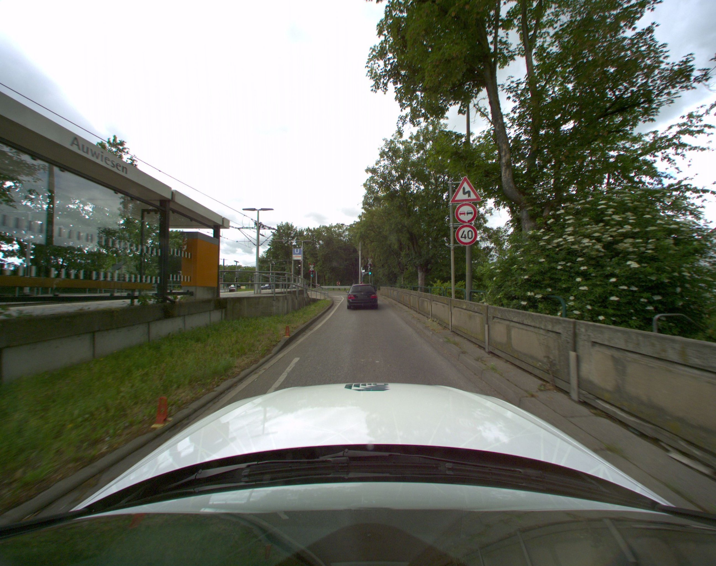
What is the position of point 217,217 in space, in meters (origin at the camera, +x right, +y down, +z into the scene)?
(-4.73, -2.04, 8.69)

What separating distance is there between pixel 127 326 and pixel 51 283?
1430mm

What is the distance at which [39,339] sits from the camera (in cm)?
382

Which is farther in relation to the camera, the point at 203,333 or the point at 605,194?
the point at 605,194

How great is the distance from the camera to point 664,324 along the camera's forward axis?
6.53 metres

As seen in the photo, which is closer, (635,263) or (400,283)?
(635,263)

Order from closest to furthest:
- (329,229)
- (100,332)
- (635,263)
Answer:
(100,332) → (635,263) → (329,229)

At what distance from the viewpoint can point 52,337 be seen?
398cm

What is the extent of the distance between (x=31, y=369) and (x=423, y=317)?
9332 mm

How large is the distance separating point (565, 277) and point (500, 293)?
6.28 feet

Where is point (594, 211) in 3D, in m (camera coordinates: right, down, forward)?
(6.17, -1.84, 7.14)

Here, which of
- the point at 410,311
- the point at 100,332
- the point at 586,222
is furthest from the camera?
the point at 410,311

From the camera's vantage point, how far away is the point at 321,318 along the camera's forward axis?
11141 mm

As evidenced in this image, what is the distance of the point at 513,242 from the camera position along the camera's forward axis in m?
8.17

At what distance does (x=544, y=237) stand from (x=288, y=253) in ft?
219

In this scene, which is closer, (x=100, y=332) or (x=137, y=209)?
(x=100, y=332)

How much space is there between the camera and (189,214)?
775cm

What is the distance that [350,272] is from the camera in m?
63.4

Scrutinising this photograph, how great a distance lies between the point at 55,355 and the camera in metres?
4.13

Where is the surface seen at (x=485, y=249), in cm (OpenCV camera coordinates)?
(1092, -278, 2383)

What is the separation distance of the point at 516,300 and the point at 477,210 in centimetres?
320

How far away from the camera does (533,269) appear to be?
7086 mm

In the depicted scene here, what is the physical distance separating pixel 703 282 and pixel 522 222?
4.30 m
